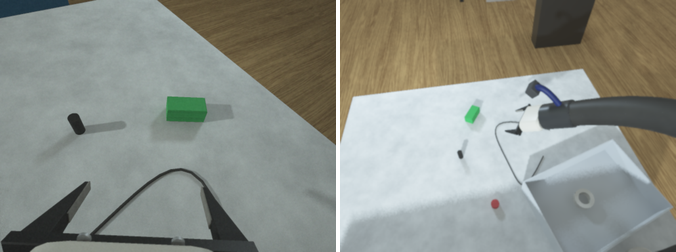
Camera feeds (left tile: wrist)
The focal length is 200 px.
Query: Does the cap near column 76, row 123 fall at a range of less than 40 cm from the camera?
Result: yes
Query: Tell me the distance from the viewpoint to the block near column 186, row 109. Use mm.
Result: about 286 mm
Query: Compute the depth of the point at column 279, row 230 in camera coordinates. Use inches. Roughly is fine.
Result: about 9 in
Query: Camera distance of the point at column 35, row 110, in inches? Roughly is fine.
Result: about 12 in
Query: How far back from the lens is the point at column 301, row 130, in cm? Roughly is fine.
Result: about 32 cm
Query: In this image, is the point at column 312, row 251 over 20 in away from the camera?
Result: no
